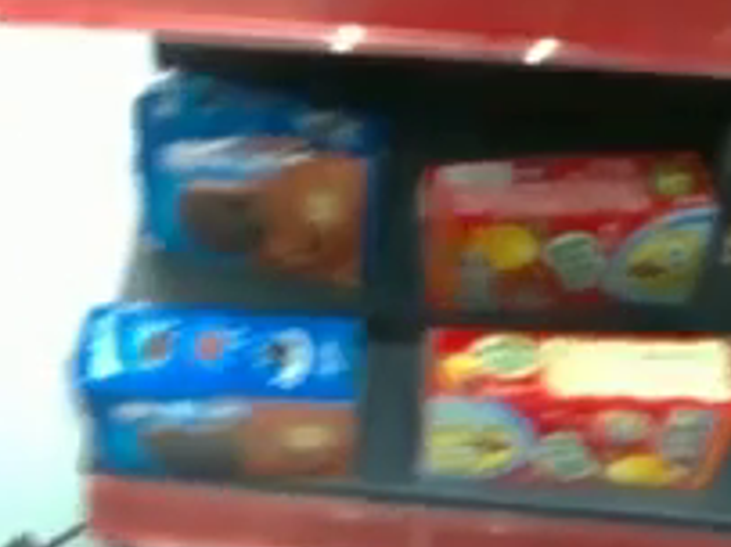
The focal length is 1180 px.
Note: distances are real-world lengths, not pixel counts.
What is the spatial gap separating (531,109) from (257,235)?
0.516ft

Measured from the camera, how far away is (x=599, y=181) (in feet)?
1.89

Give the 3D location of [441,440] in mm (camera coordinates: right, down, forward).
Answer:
(35, 78, 566)

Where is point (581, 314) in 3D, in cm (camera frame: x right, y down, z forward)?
(11.3, 2.1, 63.0)

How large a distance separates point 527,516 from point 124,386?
0.20m

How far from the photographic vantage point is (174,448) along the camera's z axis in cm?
56.0

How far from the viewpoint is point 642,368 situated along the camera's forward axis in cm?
54.4

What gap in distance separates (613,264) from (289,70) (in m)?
0.20

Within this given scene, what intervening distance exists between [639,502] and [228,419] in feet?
0.66

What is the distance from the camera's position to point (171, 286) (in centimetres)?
61.6

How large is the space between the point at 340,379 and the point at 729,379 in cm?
17.3

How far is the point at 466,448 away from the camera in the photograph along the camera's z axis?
1.870 feet

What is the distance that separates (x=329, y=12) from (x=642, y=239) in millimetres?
324

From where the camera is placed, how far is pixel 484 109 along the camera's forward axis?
2.036 ft

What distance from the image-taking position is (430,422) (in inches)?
21.98

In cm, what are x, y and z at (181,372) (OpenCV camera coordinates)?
(-8.2, 4.4, 53.0)

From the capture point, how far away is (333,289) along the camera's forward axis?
62.6 centimetres

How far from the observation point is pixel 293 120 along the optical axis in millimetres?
582
